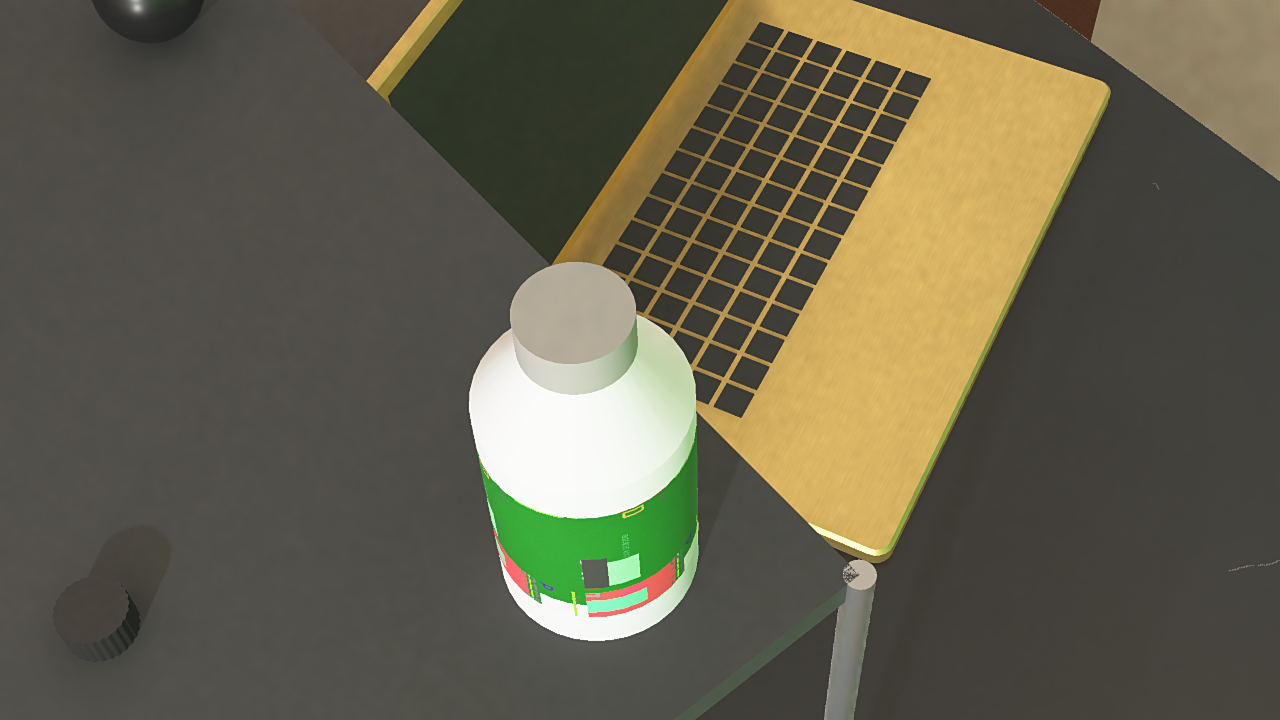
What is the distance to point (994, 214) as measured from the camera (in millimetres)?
976

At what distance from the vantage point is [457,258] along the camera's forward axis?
576mm

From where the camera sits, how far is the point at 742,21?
1.068 meters

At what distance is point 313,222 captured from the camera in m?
0.587

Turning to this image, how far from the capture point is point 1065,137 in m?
1.007

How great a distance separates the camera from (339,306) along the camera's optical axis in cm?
56.7

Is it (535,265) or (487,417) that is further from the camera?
(535,265)

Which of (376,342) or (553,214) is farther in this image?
(553,214)

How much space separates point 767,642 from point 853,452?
0.405 m

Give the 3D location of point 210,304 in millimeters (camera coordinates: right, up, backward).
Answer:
(-139, 18, -569)

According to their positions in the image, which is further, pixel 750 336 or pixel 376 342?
pixel 750 336

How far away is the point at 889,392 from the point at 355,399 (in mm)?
426

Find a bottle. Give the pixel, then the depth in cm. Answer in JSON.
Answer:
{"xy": [588, 456], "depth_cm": 42.5}

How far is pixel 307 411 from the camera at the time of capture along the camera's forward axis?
54.4 cm

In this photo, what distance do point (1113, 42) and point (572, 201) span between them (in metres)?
0.878

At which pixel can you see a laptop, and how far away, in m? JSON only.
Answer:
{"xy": [771, 205], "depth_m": 0.984}

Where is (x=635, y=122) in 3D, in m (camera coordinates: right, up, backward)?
(-0.003, 0.135, -0.999)

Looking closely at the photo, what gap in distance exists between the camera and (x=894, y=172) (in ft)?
3.268
